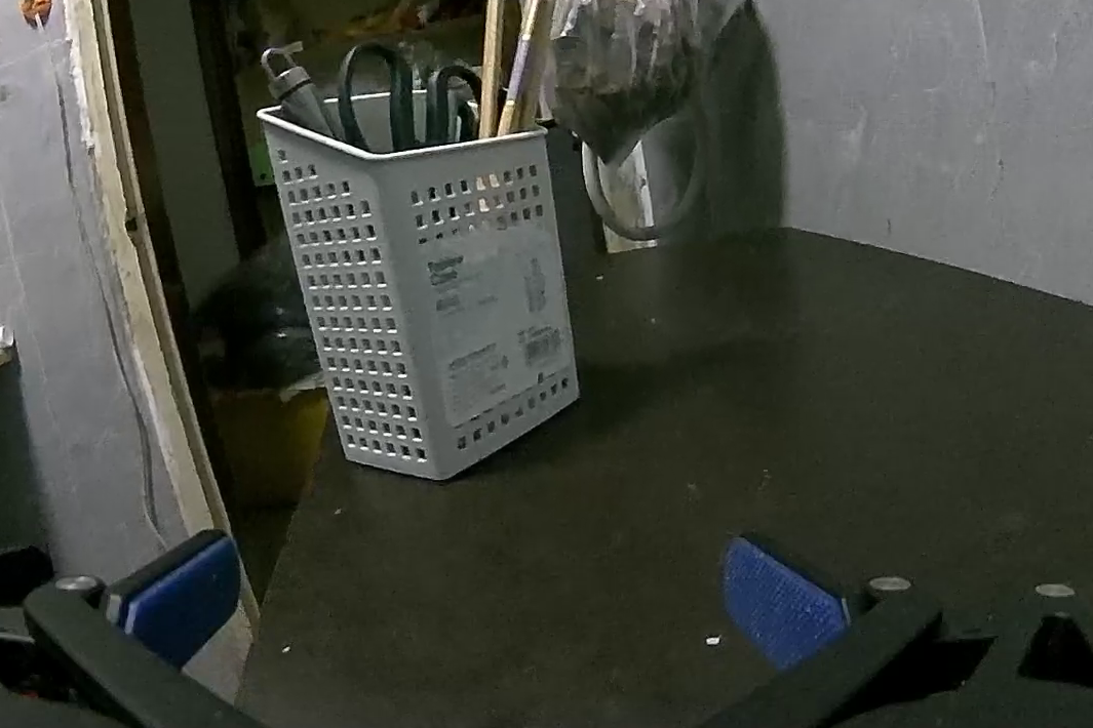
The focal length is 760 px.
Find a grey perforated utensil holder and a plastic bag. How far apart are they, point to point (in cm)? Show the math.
Grey perforated utensil holder: at (435, 287), depth ≈ 31.2 cm
Plastic bag: at (635, 43), depth ≈ 70.7 cm
Gap across the image ≈ 33.1 cm
Depth gap = 70.7 − 31.2 = 39.5 cm
Total distance = √(gap across the image² + depth gap²) = √(33.1² + 39.5²) = 51.5 cm
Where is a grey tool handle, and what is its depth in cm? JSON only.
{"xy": [294, 82], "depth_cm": 32.1}
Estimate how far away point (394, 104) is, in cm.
33.6
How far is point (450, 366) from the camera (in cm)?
32.3
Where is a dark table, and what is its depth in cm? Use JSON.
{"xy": [830, 420], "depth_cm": 31.4}
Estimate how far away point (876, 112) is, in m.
0.58
